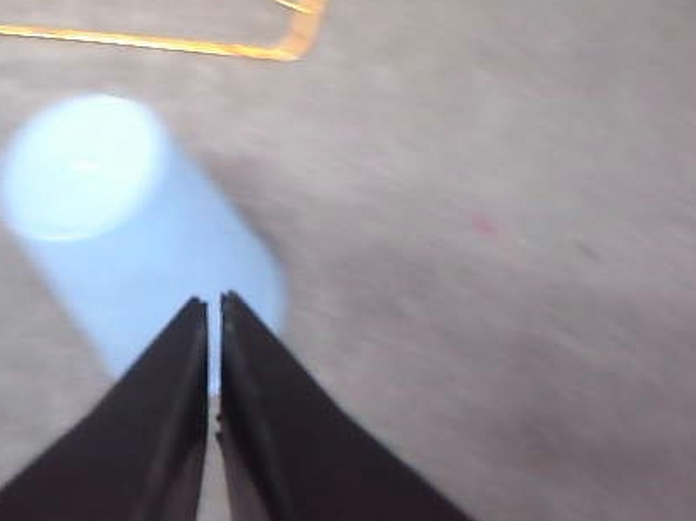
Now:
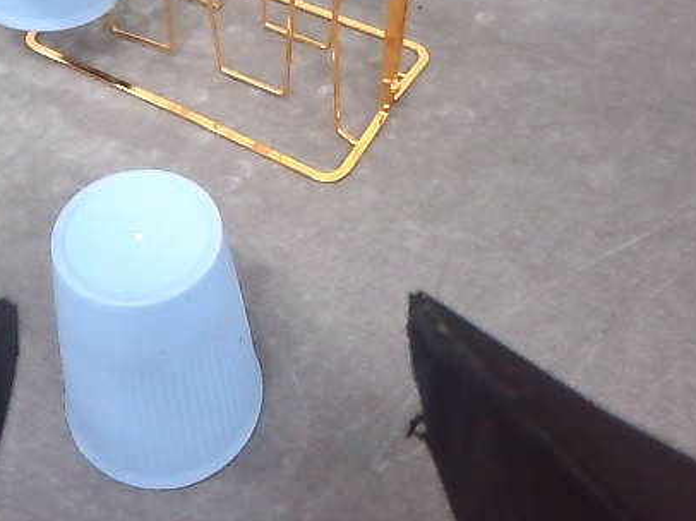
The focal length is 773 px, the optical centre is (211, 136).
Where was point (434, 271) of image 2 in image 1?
[416, 107]
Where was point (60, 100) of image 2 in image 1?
[12, 70]
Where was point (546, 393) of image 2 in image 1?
on the gripper
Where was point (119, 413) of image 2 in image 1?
[136, 339]
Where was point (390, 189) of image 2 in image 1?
[349, 42]
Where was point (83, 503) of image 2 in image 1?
hidden
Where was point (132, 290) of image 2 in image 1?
[91, 220]
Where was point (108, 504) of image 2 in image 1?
hidden
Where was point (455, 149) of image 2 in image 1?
out of view
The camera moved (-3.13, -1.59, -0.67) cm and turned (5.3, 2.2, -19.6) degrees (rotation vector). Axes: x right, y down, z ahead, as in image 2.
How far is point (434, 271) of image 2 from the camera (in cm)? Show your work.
Match in image 1: (416, 107)
Lens distortion: small
With the camera's turn undone = (416, 107) rotated by (-5.3, -2.2, 19.6) degrees = (372, 242)
Parallax in x = 372 − 434 = -62 px
Pixels from centre = 372 − 211 = 161 px
Depth = (focal length × move right − pixels from centre × move ahead) ÷ parallax = (773 × (-3.13) − 161 × (-0.67)) ÷ (-62) = (-2419.49 − (-107.87)) ÷ (-62) = -2311.62 ÷ (-62) = 37.3 cm
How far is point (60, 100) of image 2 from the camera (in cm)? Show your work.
Match in image 1: (12, 70)
Lens distortion: small
With the camera's turn undone = (12, 70) rotated by (-5.3, -2.2, 19.6) degrees = (4, 72)
Parallax in x = 4 − 60 = -56 px
Pixels from centre = 4 − 211 = -207 px
Depth = (focal length × move right − pixels from centre × move ahead) ÷ parallax = (773 × (-3.13) − (-207) × (-0.67)) ÷ (-56) = (-2419.49 − 138.69) ÷ (-56) = -2558.18 ÷ (-56) = 45.7 cm
